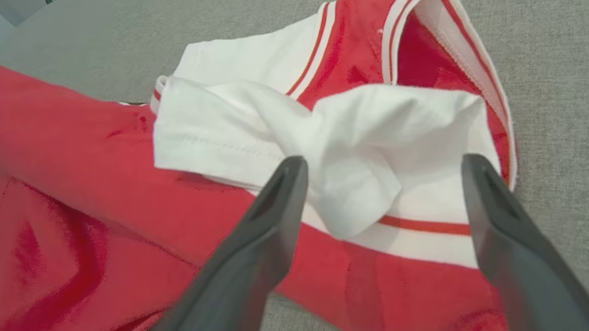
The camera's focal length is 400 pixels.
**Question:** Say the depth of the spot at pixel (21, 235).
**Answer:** The camera is 9 inches from the spot at pixel (21, 235).

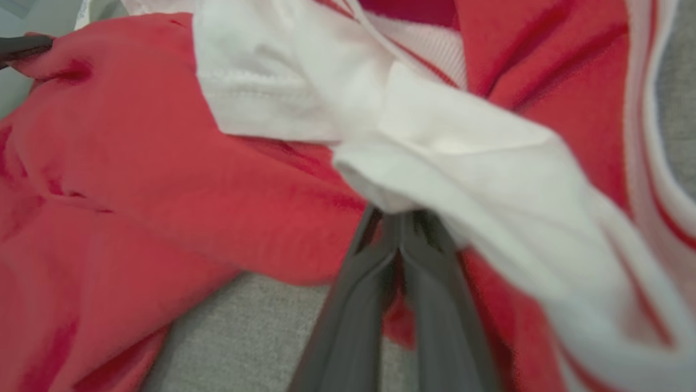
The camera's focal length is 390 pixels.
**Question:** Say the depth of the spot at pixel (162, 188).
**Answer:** The camera is 5 inches from the spot at pixel (162, 188).

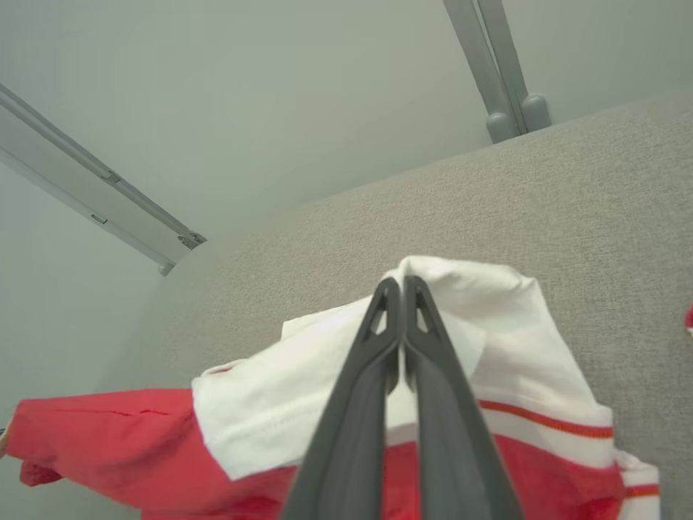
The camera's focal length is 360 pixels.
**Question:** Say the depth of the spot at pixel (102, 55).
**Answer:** The camera is 27 inches from the spot at pixel (102, 55).

